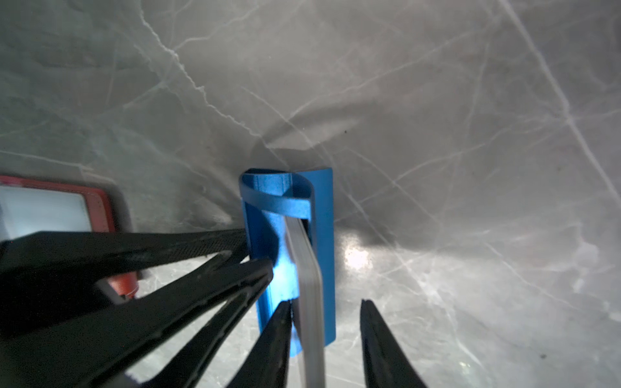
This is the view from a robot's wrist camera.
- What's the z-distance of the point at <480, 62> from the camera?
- 9 centimeters
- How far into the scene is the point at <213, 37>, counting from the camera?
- 10 centimeters
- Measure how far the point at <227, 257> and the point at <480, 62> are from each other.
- 14 centimeters
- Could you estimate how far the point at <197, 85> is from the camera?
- 11 centimeters
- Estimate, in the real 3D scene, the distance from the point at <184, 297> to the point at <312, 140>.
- 8 centimeters
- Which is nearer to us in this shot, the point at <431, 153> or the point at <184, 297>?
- the point at <184, 297>
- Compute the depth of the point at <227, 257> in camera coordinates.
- 11 centimeters
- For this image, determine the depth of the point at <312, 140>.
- 11 centimeters
